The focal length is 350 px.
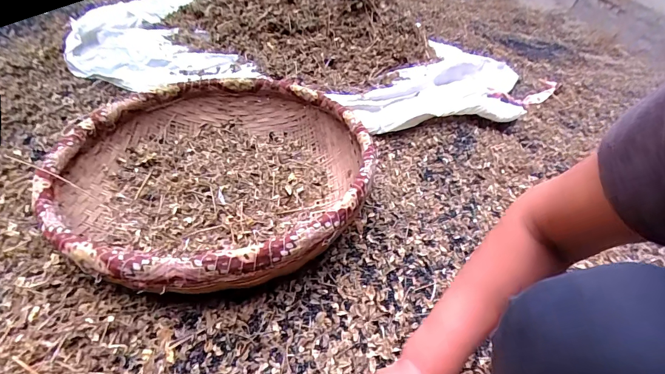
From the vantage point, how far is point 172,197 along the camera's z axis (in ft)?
2.217

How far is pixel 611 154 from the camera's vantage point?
0.249 m

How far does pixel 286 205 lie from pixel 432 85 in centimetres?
63.6

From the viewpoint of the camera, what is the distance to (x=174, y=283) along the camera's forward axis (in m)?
0.452

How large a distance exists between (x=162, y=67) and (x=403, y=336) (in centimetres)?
106.6

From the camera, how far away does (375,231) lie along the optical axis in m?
0.689

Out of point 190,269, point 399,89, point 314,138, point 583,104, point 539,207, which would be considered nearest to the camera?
point 539,207

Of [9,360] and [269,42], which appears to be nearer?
[9,360]

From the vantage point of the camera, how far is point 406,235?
2.294ft

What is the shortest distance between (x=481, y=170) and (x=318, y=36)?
634 millimetres

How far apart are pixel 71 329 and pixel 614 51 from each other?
8.696 ft

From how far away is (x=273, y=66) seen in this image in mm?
1071

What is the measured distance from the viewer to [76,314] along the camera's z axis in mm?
485

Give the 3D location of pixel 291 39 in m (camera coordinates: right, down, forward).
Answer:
(-0.129, -0.466, 1.116)

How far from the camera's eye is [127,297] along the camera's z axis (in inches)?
20.92

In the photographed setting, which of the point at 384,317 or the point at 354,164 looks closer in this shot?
the point at 384,317

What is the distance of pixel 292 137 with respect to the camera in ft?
2.818

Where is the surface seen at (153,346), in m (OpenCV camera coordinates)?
(-0.243, 0.218, 0.482)

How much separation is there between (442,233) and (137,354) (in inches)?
21.98

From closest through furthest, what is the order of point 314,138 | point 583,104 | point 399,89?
point 314,138 → point 399,89 → point 583,104

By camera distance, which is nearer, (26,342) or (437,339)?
(437,339)

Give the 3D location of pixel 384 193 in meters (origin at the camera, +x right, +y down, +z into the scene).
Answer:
(0.112, 0.014, 0.763)

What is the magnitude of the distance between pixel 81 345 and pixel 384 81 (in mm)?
959
